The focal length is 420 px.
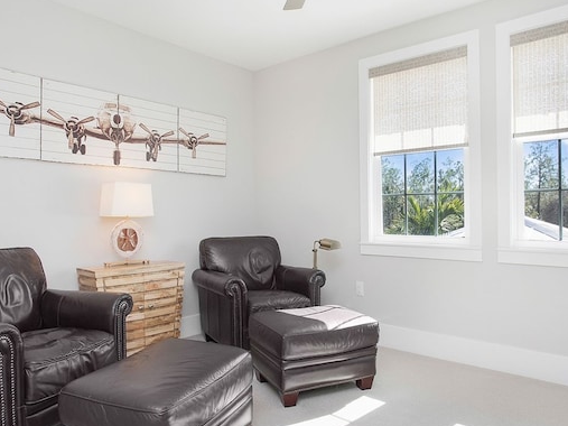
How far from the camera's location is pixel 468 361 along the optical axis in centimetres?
313

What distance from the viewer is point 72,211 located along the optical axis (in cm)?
325

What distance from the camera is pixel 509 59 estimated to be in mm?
2990

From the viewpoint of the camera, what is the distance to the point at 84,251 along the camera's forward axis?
332cm

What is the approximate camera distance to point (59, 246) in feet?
10.4

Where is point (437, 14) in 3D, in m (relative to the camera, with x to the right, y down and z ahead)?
(1.22, -1.58, 3.33)

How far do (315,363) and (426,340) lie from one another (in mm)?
1321

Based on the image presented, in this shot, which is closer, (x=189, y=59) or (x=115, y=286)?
(x=115, y=286)

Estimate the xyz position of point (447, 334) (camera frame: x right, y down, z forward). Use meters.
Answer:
(1.28, 0.95, 3.27)

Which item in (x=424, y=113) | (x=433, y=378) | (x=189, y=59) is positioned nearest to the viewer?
(x=433, y=378)

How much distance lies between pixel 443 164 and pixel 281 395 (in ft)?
7.23

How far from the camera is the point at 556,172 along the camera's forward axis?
2.91 m

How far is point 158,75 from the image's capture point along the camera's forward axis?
12.6 ft

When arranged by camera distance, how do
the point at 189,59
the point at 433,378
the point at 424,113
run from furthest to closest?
the point at 189,59 > the point at 424,113 > the point at 433,378

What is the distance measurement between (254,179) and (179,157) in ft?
3.31

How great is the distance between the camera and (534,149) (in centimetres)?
299

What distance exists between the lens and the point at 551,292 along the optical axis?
9.21ft

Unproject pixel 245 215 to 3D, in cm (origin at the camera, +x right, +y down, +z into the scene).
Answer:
(-41, 3, 463)

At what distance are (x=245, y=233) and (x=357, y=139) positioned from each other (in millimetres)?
1608

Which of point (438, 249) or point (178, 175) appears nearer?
point (438, 249)

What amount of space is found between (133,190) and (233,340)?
137 centimetres

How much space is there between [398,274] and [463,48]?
1.86m
